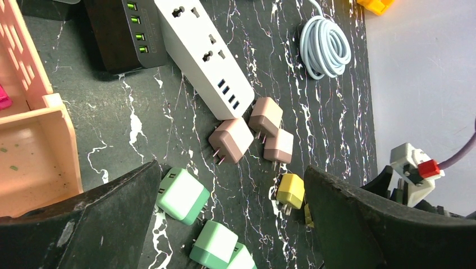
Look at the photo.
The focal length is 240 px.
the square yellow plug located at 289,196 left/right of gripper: right
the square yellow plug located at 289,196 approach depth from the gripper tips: 3.3 inches
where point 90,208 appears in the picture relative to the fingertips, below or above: below
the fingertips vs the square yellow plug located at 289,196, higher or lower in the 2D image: higher
